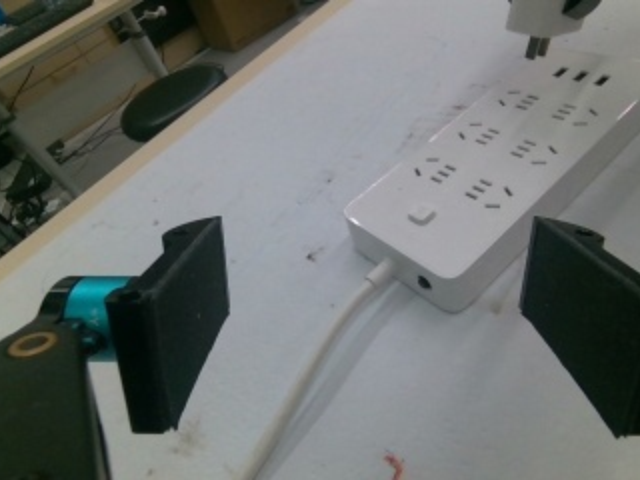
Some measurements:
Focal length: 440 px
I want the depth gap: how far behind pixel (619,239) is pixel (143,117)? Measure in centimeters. approx. 90.4 centimetres
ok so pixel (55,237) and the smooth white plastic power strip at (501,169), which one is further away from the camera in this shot pixel (55,237)
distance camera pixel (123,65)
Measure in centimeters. approx. 174.4 centimetres
